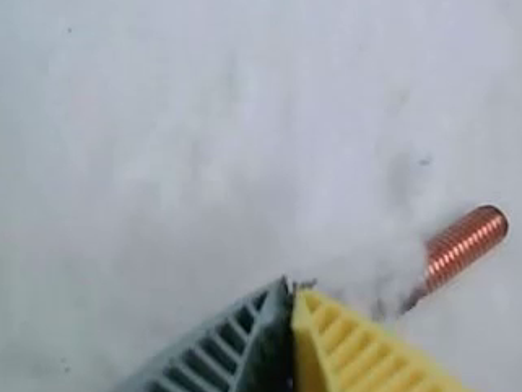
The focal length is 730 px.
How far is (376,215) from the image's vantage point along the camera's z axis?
0.553 feet

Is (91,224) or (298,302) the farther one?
(91,224)

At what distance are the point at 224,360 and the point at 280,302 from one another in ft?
0.061

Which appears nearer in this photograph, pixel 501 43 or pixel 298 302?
pixel 298 302

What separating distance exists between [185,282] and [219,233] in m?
0.013

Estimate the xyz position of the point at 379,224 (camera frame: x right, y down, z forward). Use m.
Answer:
(0.027, 0.006, 0.168)

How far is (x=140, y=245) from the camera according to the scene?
17.2 centimetres

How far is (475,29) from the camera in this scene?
0.604 feet

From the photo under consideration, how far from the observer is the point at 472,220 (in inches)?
6.31

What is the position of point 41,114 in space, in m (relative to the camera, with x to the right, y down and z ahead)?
(-0.054, -0.020, 0.187)

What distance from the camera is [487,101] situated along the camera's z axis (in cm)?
17.6

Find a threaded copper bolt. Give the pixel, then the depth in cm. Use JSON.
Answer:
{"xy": [465, 245], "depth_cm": 15.7}

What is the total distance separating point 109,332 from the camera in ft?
0.542

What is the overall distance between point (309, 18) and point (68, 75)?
0.063 meters

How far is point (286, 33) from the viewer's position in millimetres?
189

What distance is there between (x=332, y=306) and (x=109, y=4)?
0.114 m

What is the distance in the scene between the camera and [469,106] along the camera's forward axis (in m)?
0.176
